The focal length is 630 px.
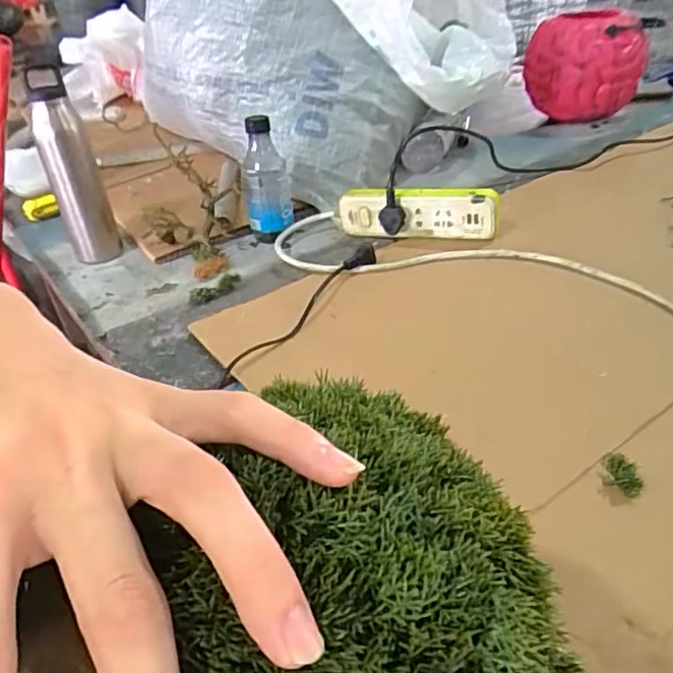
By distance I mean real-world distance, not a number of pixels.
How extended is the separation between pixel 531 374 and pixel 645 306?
154 millimetres

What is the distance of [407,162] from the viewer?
1045 millimetres

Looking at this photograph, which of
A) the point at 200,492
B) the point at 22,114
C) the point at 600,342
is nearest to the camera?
the point at 200,492

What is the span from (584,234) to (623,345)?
0.247 metres

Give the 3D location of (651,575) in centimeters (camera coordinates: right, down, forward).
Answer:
(19.7, 15.0, 39.1)

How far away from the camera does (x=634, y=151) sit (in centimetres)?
97.3

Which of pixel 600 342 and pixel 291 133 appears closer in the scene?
pixel 600 342

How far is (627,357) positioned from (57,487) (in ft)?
1.703

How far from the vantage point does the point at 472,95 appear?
844 millimetres

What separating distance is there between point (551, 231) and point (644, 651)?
0.541 meters

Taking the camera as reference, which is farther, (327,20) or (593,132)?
(593,132)

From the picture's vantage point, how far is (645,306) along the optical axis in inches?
24.48

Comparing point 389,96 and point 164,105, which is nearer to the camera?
point 389,96

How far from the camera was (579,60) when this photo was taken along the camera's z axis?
3.363ft

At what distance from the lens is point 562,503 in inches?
17.37

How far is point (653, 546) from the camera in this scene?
1.341 feet

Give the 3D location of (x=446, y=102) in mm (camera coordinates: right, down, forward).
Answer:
(148, -314, 833)

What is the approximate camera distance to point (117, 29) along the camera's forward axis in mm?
1482

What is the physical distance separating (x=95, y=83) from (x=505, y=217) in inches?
50.52

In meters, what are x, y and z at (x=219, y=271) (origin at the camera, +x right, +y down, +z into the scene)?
(-0.147, -0.081, 0.785)

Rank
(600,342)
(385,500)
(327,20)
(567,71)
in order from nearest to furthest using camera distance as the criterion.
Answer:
(385,500) < (600,342) < (327,20) < (567,71)

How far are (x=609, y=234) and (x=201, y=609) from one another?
741 millimetres

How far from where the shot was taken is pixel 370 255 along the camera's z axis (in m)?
0.748
